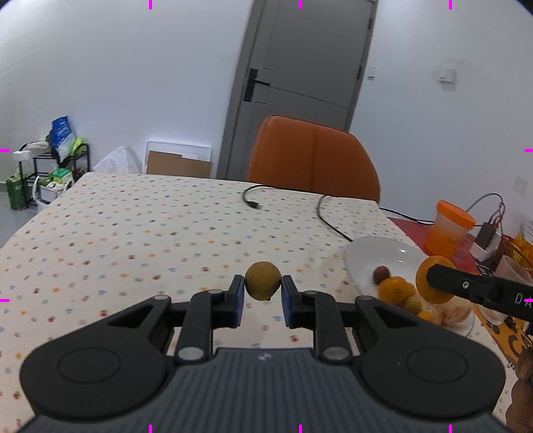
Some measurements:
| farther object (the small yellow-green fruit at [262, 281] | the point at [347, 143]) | the point at [347, 143] |
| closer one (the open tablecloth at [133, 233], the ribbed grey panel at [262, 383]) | the ribbed grey panel |
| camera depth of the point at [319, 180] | 0.746 metres |
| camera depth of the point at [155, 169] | 1.519 metres |
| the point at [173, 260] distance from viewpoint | 0.268 metres |
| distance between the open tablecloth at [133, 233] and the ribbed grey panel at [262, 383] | 0.298 metres |
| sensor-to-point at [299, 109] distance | 1.552 metres |
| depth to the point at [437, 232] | 0.432 metres |
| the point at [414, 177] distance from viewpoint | 1.046 metres |
